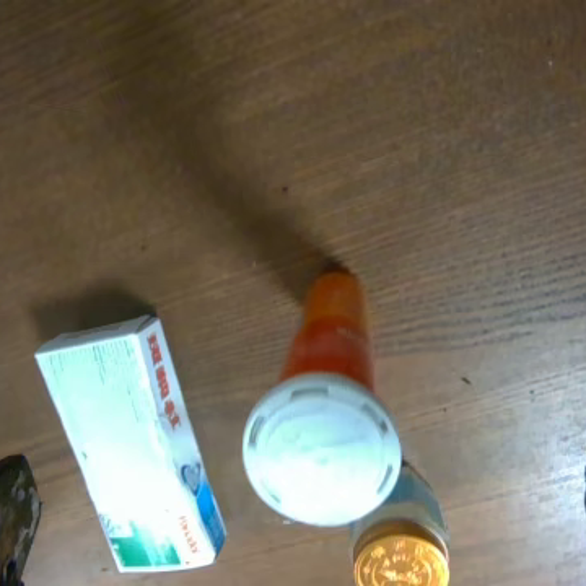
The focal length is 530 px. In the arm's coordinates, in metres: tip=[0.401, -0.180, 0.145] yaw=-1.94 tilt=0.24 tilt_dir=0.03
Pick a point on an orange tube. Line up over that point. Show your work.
Orange tube: pixel (332, 341)
Spot straight below the gripper: (297, 438)
Offset right in the image ≈ 0.007 m
Offset up in the image ≈ 0.010 m
Image right, in the arm's axes = (cos(yaw), sin(yaw)) = (cos(-1.94), sin(-1.94)) = (-0.361, -0.933)
Image up, in the arm's axes = (-sin(yaw), cos(yaw)) = (0.933, -0.361)
Move = offset right · image right + offset up · image up = 0.007 · (-0.361, -0.933) + 0.010 · (0.933, -0.361) = (0.007, -0.010) m
Target = tip + move = (0.401, -0.180) + (0.007, -0.010) = (0.408, -0.190) m
Distance to move = √(0.007² + (-0.010)²) = 0.012 m
Lined up before moving (within 0.02 m)? 0.012 < 0.02, so yes
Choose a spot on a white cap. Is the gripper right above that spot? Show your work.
White cap: pixel (321, 440)
Spot straight below the gripper: (297, 438)
Offset right in the image ≈ 0.005 m
Offset up in the image ≈ 0.000 m
Image right, in the arm's axes = (cos(yaw), sin(yaw)) = (cos(-1.94), sin(-1.94)) = (-0.361, -0.933)
Image up, in the arm's axes = (-sin(yaw), cos(yaw)) = (0.933, -0.361)
Move = offset right · image right + offset up · image up = 0.005 · (-0.361, -0.933) + 0.000 · (0.933, -0.361) = (-0.002, -0.005) m
Target = tip + move = (0.401, -0.180) + (-0.002, -0.005) = (0.399, -0.185) m
Distance to move = √((-0.002)² + (-0.005)²) = 0.005 m
Lined up (within 0.02 m)? 0.005 < 0.02, so yes
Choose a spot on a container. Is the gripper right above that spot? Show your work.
Container: pixel (401, 536)
Spot straight below the gripper: (297, 438)
Offset right in the image ≈ 0.036 m
Offset up in the image ≈ -0.087 m
Image right, in the arm's axes = (cos(yaw), sin(yaw)) = (cos(-1.94), sin(-1.94)) = (-0.361, -0.933)
Image up, in the arm's axes = (-sin(yaw), cos(yaw)) = (0.933, -0.361)
Move = offset right · image right + offset up · image up = 0.036 · (-0.361, -0.933) + (-0.087) · (0.933, -0.361) = (-0.094, -0.002) m
Target = tip + move = (0.401, -0.180) + (-0.094, -0.002) = (0.307, -0.182) m
Distance to move = √((-0.094)² + (-0.002)²) = 0.094 m
Lined up (within 0.02 m)? 0.094 ≥ 0.02, so no
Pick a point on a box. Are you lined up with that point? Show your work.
Box: pixel (108, 371)
Spot straight below the gripper: (297, 438)
Offset right in the image ≈ -0.094 m
Offset up in the image ≈ -0.030 m, ignoring height (the point only appears above the landing spot because of the viewpoint)
Image right, in the arm's axes = (cos(yaw), sin(yaw)) = (cos(-1.94), sin(-1.94)) = (-0.361, -0.933)
Image up, in the arm's axes = (-sin(yaw), cos(yaw)) = (0.933, -0.361)
Move = offset right · image right + offset up · image up = -0.094 · (-0.361, -0.933) + (-0.030) · (0.933, -0.361) = (0.006, 0.099) m
Target = tip + move = (0.401, -0.180) + (0.006, 0.099) = (0.407, -0.081) m
Distance to move = √(0.006² + 0.099²) = 0.099 m
Lined up (within 0.02 m)? 0.099 ≥ 0.02, so no
